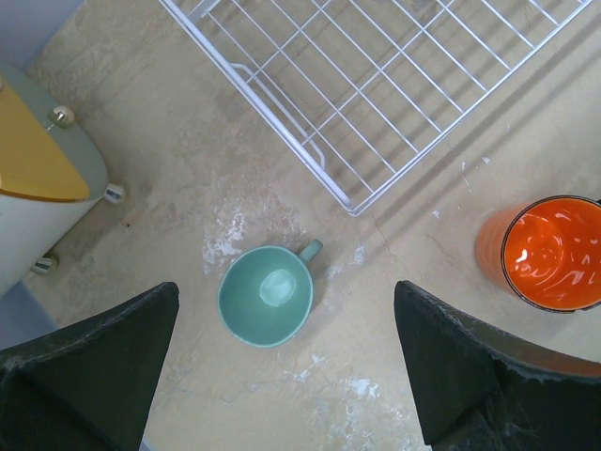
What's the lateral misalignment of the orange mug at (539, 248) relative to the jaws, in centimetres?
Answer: 23.2 centimetres to the right, more or less.
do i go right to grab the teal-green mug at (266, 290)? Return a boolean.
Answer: False
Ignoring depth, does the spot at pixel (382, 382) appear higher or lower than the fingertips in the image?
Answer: In the image, the spot at pixel (382, 382) appears lower than the fingertips.
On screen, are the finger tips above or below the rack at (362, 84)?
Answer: In the picture, the finger tips are below the rack at (362, 84).
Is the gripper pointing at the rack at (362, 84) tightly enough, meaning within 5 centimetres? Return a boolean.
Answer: False
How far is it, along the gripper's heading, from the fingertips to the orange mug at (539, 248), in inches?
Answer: 5.3 inches in the pointing direction.
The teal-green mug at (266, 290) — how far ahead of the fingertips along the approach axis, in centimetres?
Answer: 13.3 centimetres ahead.
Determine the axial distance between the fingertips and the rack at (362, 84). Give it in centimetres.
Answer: About 28.7 centimetres along the axis.
